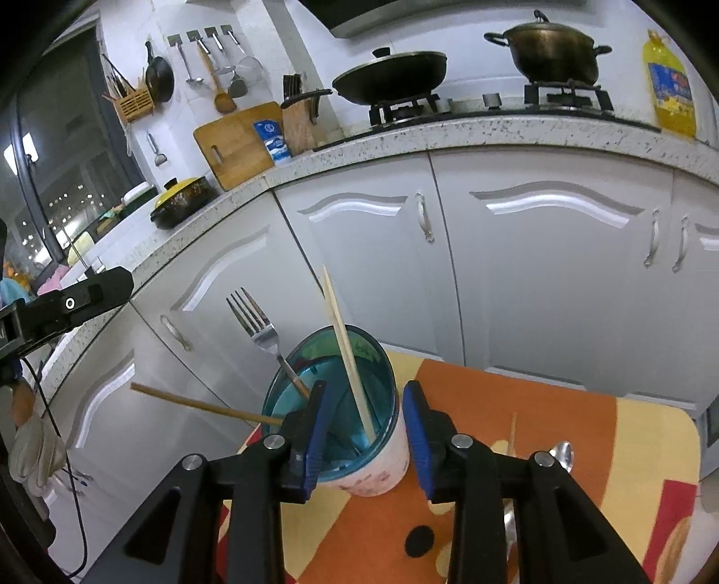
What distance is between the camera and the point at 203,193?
0.785 metres

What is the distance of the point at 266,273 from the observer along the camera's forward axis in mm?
720

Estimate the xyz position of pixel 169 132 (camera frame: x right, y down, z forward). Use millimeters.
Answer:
(-800, -777, 744)

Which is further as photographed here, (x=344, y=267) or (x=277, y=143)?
(x=277, y=143)

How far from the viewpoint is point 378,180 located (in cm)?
50.4

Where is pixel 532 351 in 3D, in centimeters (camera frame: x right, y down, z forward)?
(42.1, 8.0, 59.0)

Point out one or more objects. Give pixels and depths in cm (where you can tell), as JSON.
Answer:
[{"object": "brown stick", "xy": [202, 407]}, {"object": "blue-lined cup", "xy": [342, 404], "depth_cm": 23.9}, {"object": "spoon", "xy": [562, 454], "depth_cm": 19.1}, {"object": "metal fork", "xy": [261, 330], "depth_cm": 23.3}]

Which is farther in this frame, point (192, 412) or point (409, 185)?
point (192, 412)

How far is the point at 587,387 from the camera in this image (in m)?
0.543

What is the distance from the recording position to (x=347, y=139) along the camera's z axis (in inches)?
20.68

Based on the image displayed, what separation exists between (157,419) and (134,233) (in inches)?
29.34

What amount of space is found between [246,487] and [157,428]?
0.686m

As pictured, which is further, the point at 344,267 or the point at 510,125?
the point at 344,267

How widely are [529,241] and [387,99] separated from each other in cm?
50.0

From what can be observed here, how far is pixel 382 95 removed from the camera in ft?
1.735

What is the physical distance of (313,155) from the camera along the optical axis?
50.8 cm

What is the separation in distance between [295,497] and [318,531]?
236 mm

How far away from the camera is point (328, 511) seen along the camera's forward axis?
24.5 cm
